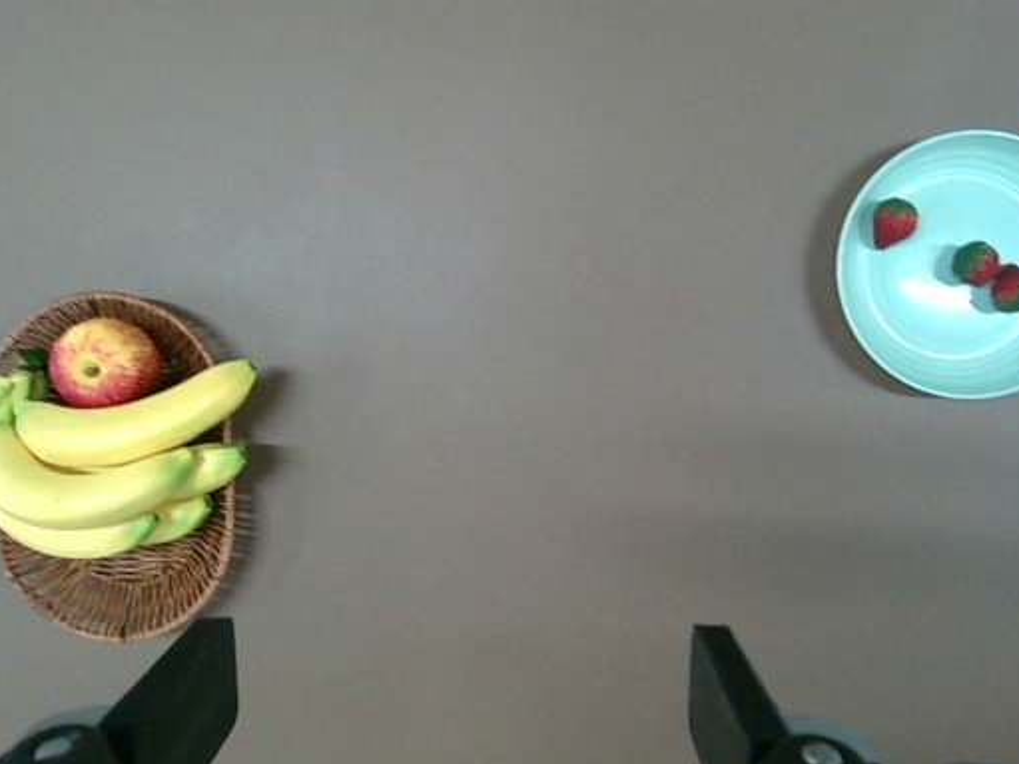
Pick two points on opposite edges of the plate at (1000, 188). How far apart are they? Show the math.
True span ≈ 19.7 cm
Opposite edges: (974, 130), (974, 397)
Apparent span = 397 - 130 = 267 px
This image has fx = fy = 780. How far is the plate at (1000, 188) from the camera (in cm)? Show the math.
Distance from the camera = focal length · true span / apparent span = 780 · 19.7 / 267 = 57.6 cm
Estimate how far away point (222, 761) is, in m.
0.65
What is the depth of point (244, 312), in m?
0.63
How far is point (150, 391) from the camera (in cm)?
59.0
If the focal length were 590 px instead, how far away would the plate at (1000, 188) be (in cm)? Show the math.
Distance from the camera = focal length · true span / apparent span = 590 · 19.7 / 267 = 43.5 cm
